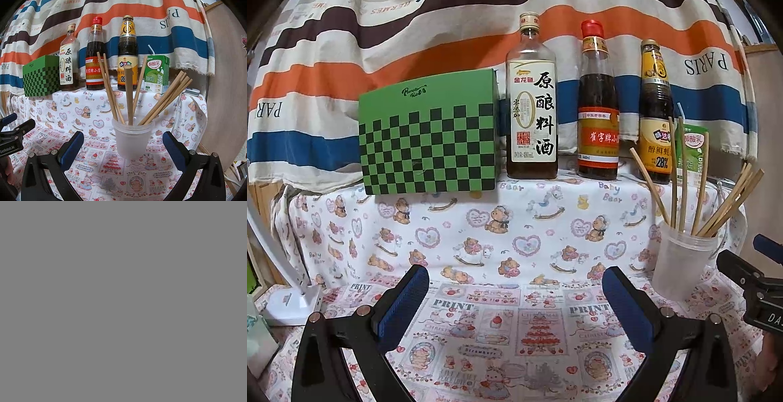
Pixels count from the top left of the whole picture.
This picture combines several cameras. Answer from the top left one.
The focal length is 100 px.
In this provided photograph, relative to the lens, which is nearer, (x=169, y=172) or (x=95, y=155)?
(x=169, y=172)

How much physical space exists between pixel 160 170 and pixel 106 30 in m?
0.453

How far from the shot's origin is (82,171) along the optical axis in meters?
0.157

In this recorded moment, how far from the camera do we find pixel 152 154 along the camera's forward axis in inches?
8.67

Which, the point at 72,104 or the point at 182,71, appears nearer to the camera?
the point at 182,71

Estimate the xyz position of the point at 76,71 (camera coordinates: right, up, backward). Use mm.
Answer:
(-163, 113, -285)

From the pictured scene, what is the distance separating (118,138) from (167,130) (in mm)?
175

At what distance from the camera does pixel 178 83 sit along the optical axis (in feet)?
0.504

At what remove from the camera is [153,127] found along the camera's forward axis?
0.611 ft

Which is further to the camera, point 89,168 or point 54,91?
point 54,91

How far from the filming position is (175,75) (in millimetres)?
328

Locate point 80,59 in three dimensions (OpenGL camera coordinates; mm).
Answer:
(-153, 159, -280)

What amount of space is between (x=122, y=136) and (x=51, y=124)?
0.308 meters

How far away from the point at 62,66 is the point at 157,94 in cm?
31.3

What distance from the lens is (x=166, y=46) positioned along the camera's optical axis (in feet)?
0.820

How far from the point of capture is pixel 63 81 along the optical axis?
0.271 m

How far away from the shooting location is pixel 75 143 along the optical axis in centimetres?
7.7
